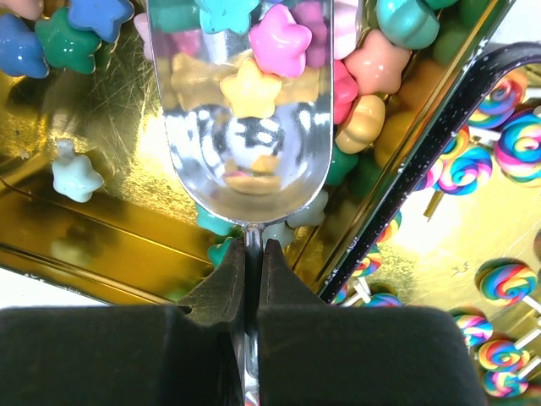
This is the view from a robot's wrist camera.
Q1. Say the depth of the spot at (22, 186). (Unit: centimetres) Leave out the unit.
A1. 17.4

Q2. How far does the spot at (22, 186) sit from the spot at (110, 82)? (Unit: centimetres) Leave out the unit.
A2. 8.0

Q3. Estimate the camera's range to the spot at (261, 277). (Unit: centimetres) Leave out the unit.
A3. 10.2

